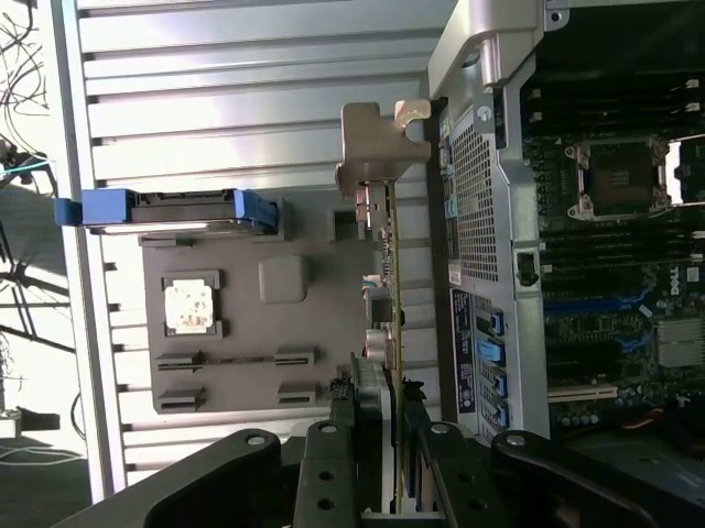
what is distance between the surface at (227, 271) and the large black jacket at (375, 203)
I can't answer that: there isn't a large black jacket in the photo.

